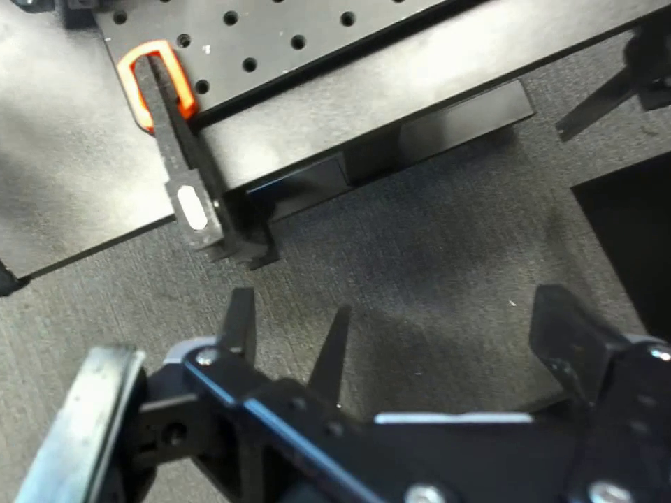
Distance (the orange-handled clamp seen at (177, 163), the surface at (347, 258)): 0.83 metres
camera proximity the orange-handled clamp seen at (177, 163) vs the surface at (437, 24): the orange-handled clamp seen at (177, 163)
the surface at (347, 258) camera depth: 1.04 metres
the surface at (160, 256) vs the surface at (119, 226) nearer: the surface at (119, 226)
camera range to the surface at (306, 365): 1.05 metres
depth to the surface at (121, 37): 0.26 metres
